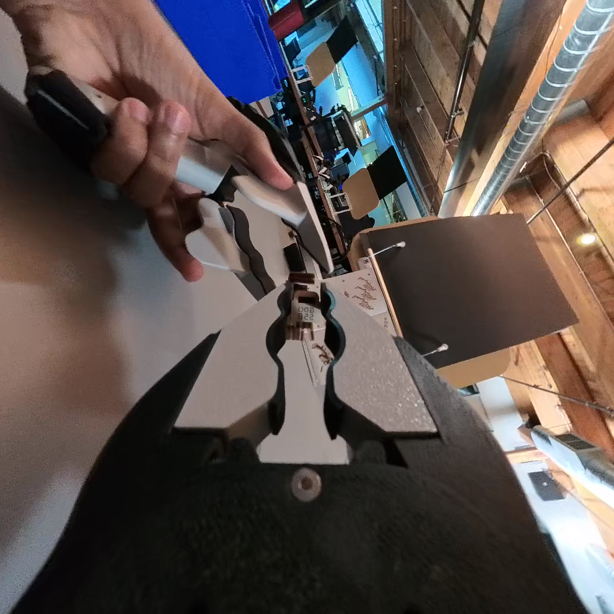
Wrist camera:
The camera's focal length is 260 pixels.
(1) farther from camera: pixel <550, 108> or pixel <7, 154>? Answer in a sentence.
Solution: I think pixel <550, 108>.
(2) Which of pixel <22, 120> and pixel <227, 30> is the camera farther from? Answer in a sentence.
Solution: That would be pixel <227, 30>.
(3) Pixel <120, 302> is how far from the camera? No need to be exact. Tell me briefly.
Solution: Close to 16 cm.
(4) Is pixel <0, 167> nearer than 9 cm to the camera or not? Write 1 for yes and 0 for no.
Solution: 0
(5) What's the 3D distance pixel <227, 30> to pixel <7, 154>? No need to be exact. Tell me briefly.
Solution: Approximately 41 cm.
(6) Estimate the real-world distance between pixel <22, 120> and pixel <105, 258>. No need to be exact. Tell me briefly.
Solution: About 8 cm apart.
